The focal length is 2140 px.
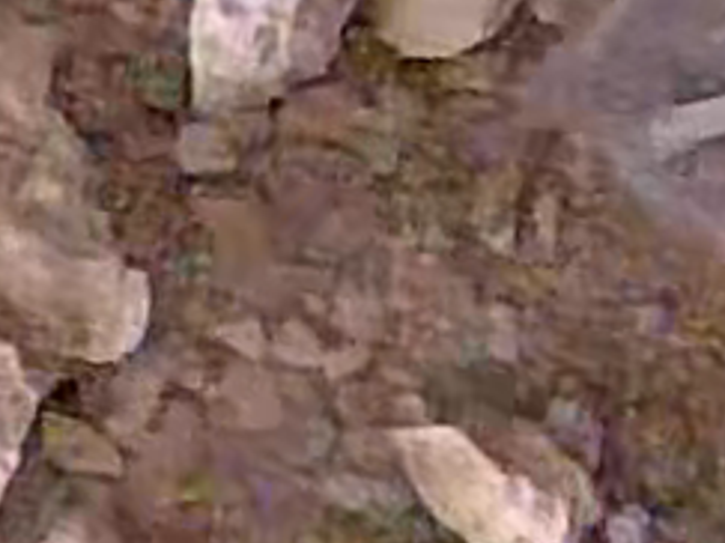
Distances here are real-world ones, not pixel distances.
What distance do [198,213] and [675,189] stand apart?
0.148 metres

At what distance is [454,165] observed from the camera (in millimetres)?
662

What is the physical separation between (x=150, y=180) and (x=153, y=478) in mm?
89

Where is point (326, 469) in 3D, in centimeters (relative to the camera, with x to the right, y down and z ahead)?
(-1.1, 5.8, 63.5)

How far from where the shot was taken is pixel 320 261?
650 mm

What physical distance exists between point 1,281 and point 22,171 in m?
0.037

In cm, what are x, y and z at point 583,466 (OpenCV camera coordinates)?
(6.4, 5.7, 65.1)

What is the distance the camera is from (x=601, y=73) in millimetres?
670

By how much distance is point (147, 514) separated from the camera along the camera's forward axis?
617 mm

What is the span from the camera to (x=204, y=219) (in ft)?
2.103

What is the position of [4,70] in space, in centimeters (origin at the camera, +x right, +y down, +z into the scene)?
(-10.6, -6.0, 62.9)

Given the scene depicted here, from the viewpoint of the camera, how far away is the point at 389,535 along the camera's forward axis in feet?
2.083

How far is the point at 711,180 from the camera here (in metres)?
0.673

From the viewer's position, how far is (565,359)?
2.168 feet

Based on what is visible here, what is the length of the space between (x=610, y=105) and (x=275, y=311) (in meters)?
0.123

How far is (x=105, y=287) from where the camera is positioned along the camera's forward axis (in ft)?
1.944

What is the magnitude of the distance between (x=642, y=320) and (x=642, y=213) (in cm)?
3.3

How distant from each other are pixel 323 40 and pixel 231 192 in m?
0.055
